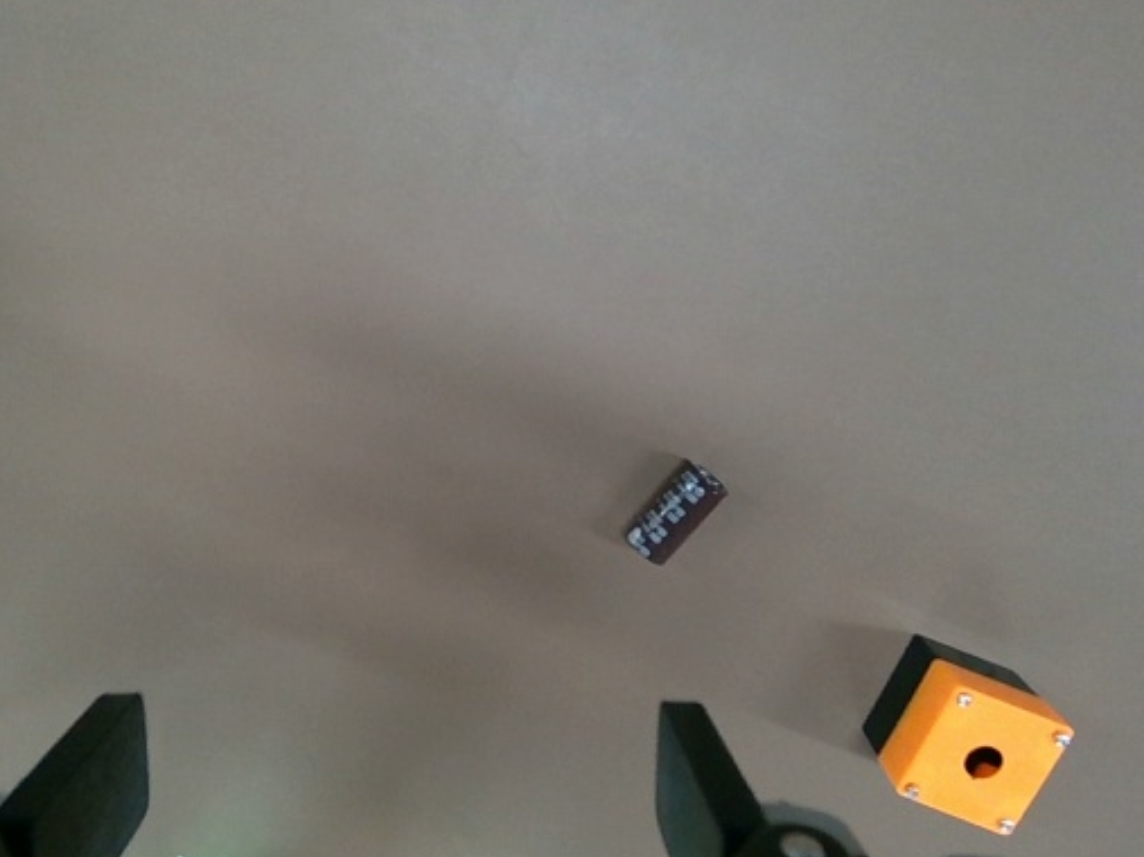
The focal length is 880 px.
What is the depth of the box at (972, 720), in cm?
53.9
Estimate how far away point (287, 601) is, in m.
0.588
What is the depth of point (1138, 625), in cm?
53.3
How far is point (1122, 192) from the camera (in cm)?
47.9
